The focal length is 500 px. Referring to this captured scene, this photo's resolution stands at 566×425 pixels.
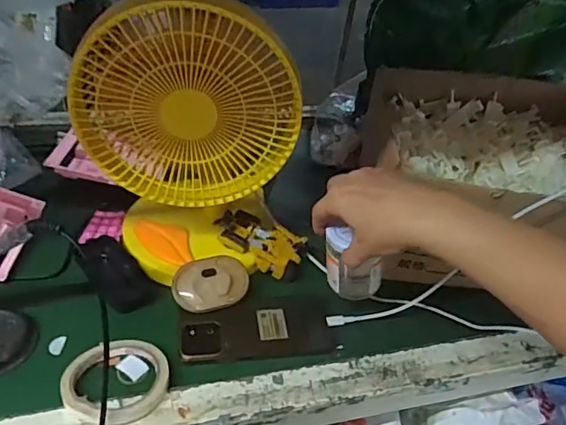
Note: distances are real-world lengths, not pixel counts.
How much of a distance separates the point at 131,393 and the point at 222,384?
0.09 meters

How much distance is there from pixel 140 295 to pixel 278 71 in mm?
303

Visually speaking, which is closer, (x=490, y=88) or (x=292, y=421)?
(x=292, y=421)

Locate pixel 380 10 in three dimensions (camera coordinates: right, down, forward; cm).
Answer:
(15.2, -31.5, 77.6)

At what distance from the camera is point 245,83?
1.510 ft

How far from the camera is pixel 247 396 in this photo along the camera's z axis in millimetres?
489

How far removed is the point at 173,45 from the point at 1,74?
56.1 cm

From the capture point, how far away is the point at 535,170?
25.64 inches

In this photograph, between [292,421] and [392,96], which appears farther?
[392,96]

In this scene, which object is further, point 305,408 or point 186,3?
point 305,408

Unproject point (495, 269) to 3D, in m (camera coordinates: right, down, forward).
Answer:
(0.156, 0.042, 0.365)

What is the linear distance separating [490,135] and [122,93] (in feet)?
1.62

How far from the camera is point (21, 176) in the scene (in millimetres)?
696

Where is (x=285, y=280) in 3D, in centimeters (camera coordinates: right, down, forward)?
(0.4, 8.4, 61.2)

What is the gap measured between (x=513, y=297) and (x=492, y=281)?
1.8cm

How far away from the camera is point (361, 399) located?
503 mm

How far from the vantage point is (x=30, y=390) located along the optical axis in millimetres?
485

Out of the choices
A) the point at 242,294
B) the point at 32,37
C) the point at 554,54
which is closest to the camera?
the point at 242,294

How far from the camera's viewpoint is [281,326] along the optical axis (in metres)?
0.56

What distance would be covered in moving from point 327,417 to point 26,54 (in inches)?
32.01

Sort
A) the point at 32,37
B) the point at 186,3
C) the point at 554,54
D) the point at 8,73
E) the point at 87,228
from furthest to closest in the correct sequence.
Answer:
the point at 32,37 → the point at 8,73 → the point at 554,54 → the point at 87,228 → the point at 186,3

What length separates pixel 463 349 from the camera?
556 millimetres

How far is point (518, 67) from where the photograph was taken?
29.46 inches
